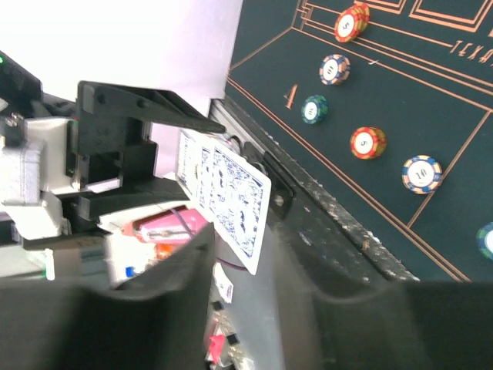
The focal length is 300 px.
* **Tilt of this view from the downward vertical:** 61 degrees
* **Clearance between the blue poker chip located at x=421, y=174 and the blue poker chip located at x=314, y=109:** 15.9cm
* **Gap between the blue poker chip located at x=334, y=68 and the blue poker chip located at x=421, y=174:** 15.2cm
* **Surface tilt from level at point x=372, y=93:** 0 degrees
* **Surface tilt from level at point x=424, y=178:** 2 degrees
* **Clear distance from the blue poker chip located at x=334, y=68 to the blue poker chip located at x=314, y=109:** 2.7cm
